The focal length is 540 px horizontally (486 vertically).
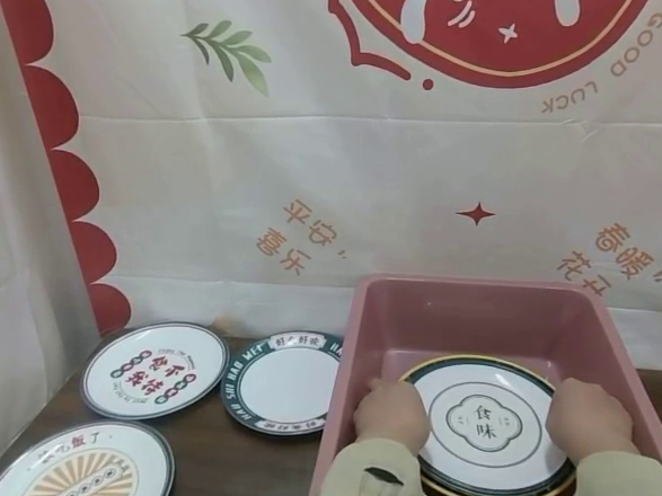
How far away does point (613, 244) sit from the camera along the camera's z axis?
62.0 cm

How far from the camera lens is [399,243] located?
674 mm

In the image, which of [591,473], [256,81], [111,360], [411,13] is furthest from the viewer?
[111,360]

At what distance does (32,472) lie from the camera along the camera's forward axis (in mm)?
579

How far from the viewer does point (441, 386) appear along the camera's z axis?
2.049 ft

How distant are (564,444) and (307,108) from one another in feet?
1.427

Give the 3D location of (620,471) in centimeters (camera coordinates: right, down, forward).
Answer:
(20.1, 17.1, 37.8)

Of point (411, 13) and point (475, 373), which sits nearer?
point (411, 13)

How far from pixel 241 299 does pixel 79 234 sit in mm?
229

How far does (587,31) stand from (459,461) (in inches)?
18.82

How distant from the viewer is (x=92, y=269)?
0.737 metres

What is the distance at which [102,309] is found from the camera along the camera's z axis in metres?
0.775

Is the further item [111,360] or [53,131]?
[111,360]

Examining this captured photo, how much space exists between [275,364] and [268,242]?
0.410 metres

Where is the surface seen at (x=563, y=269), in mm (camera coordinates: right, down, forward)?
(288, 30, 658)

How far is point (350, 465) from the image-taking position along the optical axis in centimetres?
40.2

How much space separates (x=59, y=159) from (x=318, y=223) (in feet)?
1.050

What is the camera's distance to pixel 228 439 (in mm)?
629

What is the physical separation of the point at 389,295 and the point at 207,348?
0.260 metres

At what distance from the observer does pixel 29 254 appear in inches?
24.45

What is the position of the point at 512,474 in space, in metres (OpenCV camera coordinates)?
(0.171, 0.236, 0.516)

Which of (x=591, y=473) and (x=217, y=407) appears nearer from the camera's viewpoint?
(x=591, y=473)

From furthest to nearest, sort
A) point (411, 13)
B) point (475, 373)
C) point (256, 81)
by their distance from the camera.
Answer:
point (475, 373) > point (256, 81) > point (411, 13)
